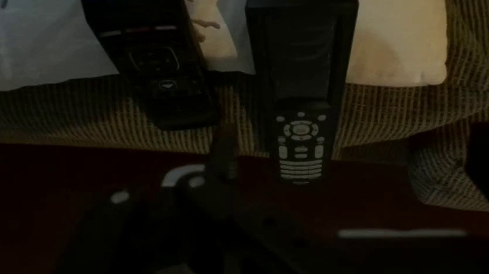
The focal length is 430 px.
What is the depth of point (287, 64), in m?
0.265
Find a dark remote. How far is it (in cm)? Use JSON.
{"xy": [137, 18], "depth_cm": 22.8}
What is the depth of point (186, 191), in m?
0.111
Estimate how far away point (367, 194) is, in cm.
50.4
